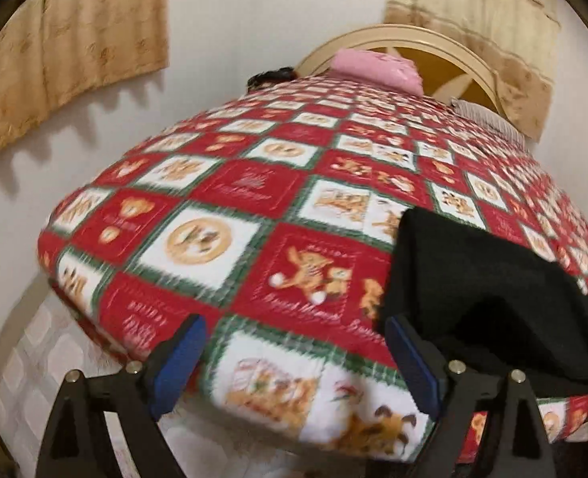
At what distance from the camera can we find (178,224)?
0.205m

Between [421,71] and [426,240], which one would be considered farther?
[421,71]

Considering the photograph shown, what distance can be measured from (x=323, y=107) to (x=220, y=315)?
0.575 metres

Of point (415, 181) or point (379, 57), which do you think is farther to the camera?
point (379, 57)

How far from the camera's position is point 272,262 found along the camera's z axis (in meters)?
0.185

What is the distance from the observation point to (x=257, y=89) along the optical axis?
4.609ft

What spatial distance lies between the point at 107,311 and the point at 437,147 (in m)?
0.594

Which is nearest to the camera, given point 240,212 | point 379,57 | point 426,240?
point 426,240

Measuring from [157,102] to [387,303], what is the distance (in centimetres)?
148.1

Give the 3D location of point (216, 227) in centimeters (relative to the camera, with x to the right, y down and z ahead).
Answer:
(-6.7, -1.0, 20.6)

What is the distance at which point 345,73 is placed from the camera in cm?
117.0

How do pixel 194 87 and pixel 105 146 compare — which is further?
pixel 194 87

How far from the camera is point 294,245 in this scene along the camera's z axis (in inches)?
7.86

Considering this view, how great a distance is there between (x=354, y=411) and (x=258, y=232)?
6.06 inches

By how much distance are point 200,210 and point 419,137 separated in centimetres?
49.5

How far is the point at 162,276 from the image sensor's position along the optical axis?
6.51 inches

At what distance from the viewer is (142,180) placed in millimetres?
257

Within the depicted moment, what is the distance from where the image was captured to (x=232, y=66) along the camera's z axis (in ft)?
5.038

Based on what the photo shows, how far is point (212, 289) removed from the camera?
0.535 ft

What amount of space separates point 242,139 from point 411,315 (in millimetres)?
333

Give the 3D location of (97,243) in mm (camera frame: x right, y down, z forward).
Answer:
(-190, 2, 181)

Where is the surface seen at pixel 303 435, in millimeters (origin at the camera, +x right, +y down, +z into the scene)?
(6, 114, 109)

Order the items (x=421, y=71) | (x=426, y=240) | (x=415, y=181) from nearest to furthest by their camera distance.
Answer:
(x=426, y=240)
(x=415, y=181)
(x=421, y=71)
